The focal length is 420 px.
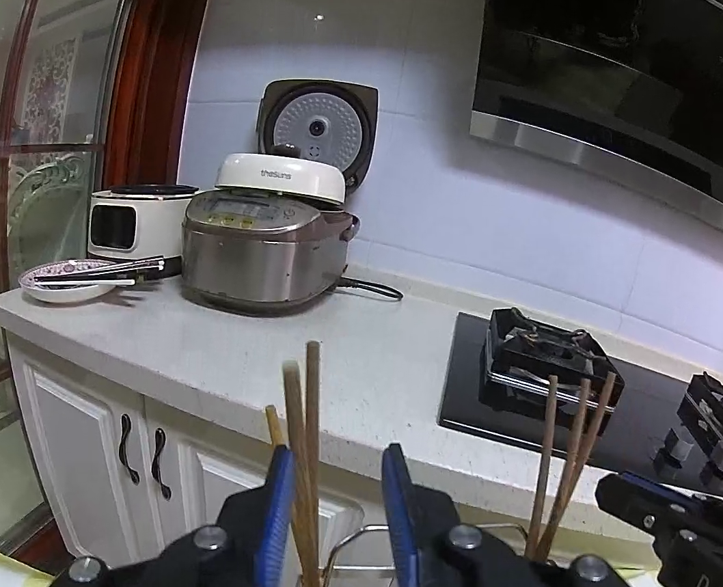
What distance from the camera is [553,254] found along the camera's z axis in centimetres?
85.2

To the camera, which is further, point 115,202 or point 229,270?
point 115,202

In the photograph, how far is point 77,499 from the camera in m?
0.629

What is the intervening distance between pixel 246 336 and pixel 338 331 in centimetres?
14.9

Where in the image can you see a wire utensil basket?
[374,531]

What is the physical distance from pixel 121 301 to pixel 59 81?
1.975ft

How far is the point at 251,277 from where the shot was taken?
0.612 metres

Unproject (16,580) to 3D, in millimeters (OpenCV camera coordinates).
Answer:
(-301, 235, 205)

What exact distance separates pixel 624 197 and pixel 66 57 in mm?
1289

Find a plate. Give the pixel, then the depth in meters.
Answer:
(64, 294), 0.556 meters

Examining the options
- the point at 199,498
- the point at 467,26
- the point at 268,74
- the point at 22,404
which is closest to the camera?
the point at 199,498

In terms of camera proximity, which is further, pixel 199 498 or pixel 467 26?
pixel 467 26

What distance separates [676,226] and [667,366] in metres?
0.322

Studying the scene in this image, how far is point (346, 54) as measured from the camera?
34.23 inches

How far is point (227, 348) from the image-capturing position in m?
0.532

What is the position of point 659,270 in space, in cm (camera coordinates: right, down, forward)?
(67.4, -7.9, 78.5)

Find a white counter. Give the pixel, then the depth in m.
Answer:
(272, 343), 0.567 m

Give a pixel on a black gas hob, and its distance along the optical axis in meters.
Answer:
[614,411], 0.533 meters

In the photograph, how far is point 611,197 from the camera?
787mm

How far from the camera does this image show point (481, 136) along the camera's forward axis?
772 mm

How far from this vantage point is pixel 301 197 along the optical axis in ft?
2.145

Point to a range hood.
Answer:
[668, 76]
